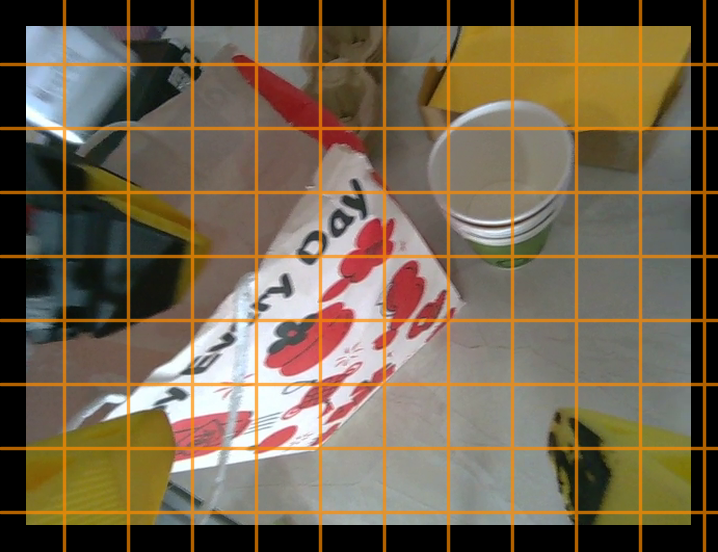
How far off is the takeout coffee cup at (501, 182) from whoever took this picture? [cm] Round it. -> 34 centimetres
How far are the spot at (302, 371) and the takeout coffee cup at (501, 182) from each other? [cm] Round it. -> 23 centimetres
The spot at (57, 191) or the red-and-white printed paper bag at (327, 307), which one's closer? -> The spot at (57, 191)
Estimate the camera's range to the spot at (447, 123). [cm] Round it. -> 41 centimetres
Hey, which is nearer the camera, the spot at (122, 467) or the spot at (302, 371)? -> The spot at (122, 467)
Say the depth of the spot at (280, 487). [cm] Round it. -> 40 centimetres
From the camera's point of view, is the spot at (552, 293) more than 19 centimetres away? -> Yep
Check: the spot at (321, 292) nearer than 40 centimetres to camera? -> Yep
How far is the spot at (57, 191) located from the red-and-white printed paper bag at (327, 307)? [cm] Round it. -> 12 centimetres
